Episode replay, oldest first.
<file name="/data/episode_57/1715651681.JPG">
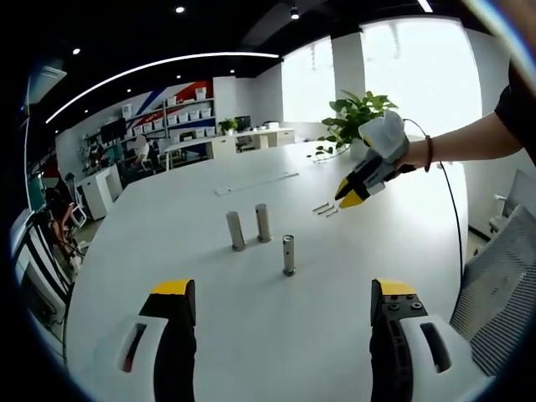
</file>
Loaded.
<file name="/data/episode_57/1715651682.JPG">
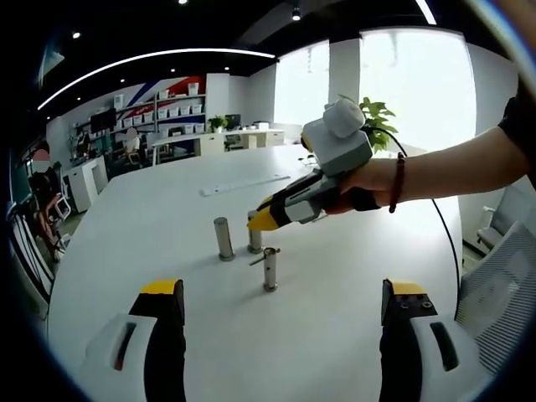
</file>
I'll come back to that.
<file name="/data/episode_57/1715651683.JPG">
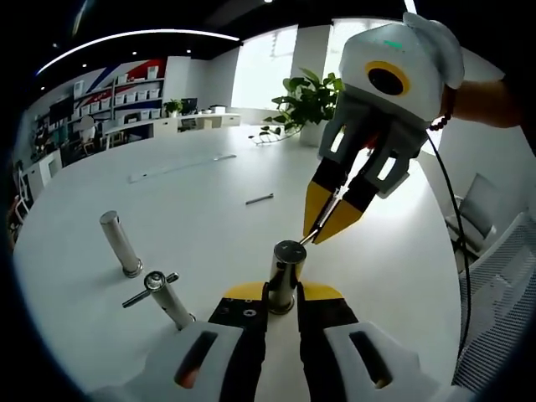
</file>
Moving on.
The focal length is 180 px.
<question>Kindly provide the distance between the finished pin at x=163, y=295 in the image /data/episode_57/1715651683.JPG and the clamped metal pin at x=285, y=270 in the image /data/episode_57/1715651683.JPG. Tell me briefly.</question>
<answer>Estimated: 7.0 centimeters.</answer>
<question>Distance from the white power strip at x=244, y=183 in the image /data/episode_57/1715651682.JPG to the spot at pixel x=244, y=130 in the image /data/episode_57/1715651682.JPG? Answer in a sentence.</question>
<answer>The distance is about 300.8 centimeters.</answer>
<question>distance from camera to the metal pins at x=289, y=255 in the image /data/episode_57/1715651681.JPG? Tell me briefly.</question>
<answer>21.7 centimeters.</answer>
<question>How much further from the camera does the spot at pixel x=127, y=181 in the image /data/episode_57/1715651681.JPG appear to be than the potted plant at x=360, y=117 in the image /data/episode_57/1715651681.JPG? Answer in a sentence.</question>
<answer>That's about 211.8 centimeters.</answer>
